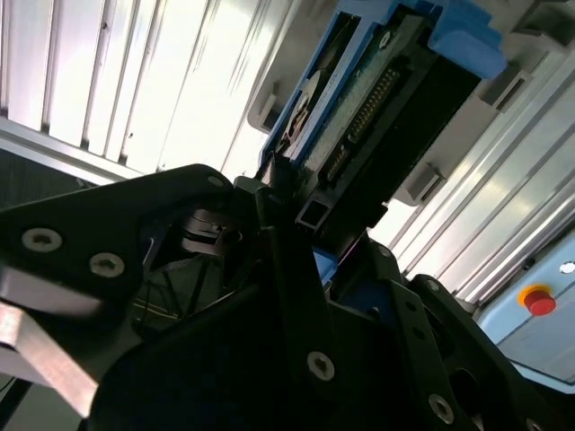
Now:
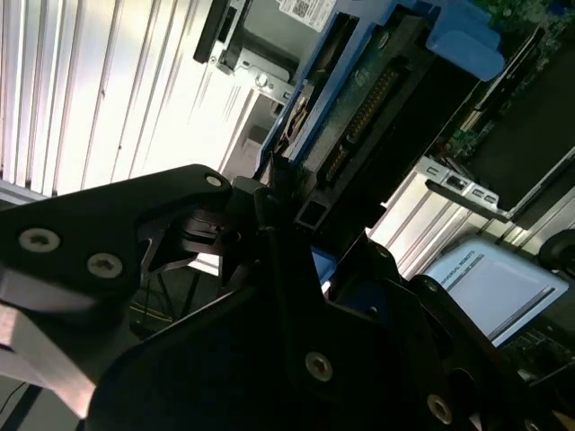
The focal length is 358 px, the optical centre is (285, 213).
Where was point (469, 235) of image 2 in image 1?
out of view
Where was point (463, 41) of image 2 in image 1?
moved
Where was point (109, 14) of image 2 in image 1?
out of view
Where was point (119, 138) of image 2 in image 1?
[104, 5]
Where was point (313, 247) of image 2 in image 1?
moved
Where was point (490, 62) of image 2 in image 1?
moved
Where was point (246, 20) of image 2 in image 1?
out of view
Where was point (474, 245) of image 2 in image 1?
out of view
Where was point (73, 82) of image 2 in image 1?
out of view
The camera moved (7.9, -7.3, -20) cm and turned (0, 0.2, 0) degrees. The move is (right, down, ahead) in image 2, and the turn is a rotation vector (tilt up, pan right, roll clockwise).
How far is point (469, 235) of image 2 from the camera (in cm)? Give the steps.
In image 1: out of view, so can't triangulate
Depth ≈ 56.6 cm
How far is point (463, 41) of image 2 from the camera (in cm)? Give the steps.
In image 1: it moved, so can't triangulate
Depth ≈ 8.3 cm
